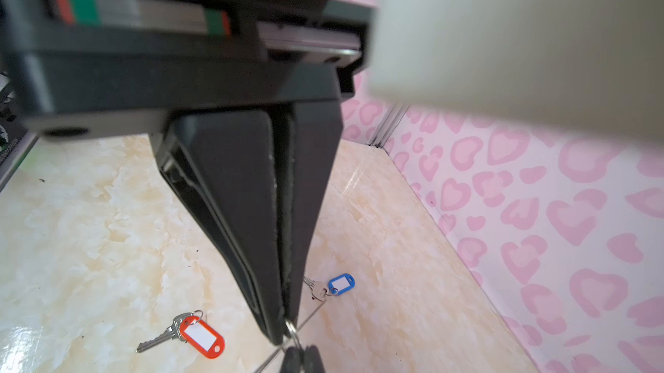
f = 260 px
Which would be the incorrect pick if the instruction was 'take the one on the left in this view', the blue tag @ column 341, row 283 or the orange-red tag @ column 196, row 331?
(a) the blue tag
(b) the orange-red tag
a
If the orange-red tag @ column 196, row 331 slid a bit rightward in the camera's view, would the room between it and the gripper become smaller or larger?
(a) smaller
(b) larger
a
